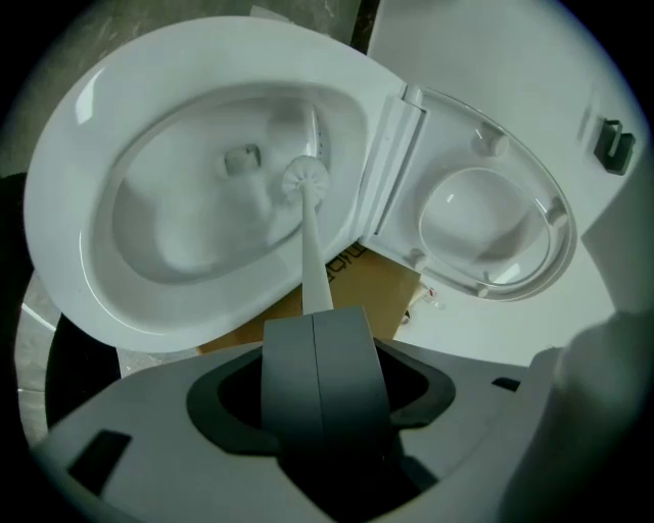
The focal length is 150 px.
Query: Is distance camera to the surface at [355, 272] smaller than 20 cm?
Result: no
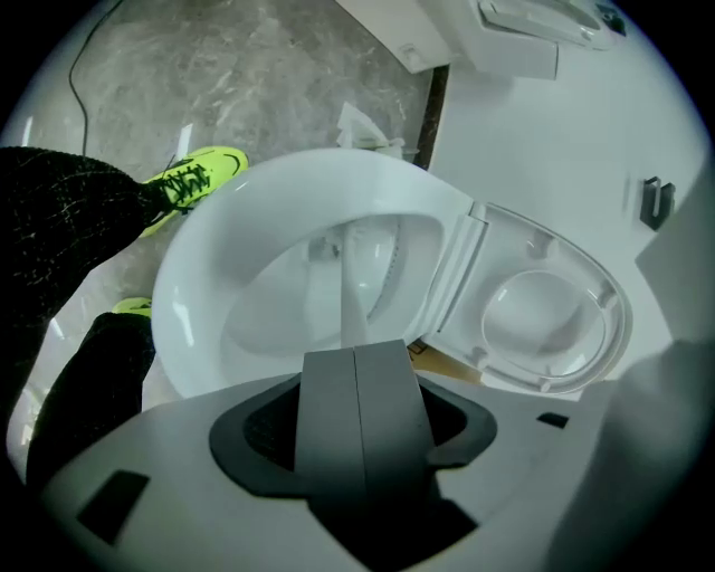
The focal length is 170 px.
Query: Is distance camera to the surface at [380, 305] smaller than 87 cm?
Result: yes
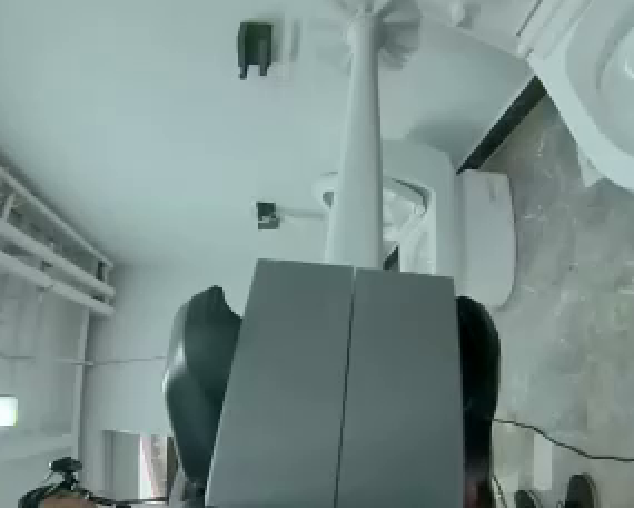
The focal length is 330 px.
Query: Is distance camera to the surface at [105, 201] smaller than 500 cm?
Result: yes
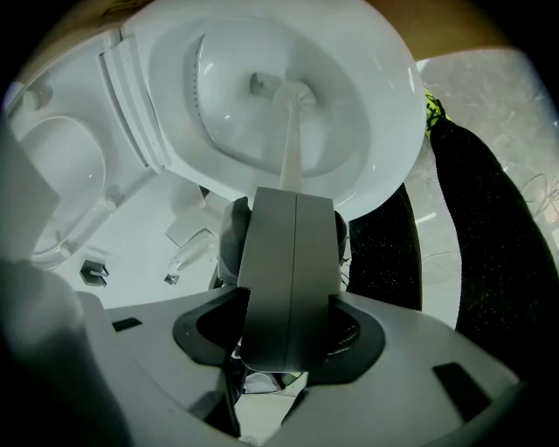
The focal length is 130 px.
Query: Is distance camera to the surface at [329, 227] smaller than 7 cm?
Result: no
